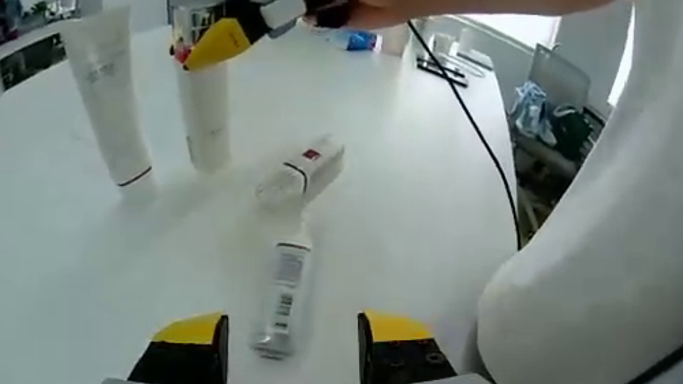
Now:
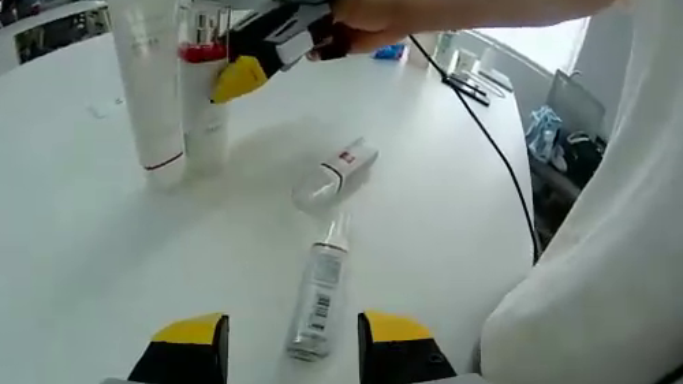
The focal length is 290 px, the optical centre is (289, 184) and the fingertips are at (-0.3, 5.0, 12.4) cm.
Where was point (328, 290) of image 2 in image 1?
[291, 289]
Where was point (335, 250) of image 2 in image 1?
[297, 249]
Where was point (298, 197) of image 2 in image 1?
[262, 199]
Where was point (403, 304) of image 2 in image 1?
[384, 298]
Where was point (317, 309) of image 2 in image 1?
[280, 308]
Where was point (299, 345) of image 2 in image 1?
[264, 344]
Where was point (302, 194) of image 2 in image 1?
[267, 196]
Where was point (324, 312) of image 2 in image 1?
[287, 310]
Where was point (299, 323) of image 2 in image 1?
[264, 322]
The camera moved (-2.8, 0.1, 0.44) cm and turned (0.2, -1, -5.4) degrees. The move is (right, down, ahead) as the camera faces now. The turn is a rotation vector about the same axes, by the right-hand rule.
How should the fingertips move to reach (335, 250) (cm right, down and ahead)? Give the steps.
Match in image 1: (297, 249)
Lens distortion: small
With the camera's turn undone = (297, 249) rotated by (-0.2, 1, 5.4) degrees = (296, 251)
Parallax in x = 296 − 335 = -39 px
Pixels from centre = 296 − 289 = 7 px
Depth = (focal length × move right − pixels from centre × move ahead) ÷ parallax = (290 × (-2.8) − 7 × 0.44) ÷ (-39) = (-812 − 3.08) ÷ (-39) = -815.08 ÷ (-39) = 20.9 cm
Right of the camera ≈ 3.4 cm
Down from the camera ≈ 4.9 cm
From the fingertips = (right, down, depth) − fingertips = (3.4, 4.9, 20.9) − (-0.3, 5.0, 12.4) = (3.7, -0.1, 8.5) cm
Would the fingertips close on that exact spot? no
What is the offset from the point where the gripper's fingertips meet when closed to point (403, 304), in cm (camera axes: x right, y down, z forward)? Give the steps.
Match in image 1: (384, 298)
Lens distortion: too large to triangulate
Estimated depth ≈ 20.6 cm
Right of the camera ≈ 9.2 cm
Down from the camera ≈ 9.6 cm
From the fingertips = (right, down, depth) − fingertips = (9.2, 9.6, 20.6) − (-0.3, 5.0, 12.4) = (9.5, 4.6, 8.2) cm
Would the fingertips close on that exact spot? no
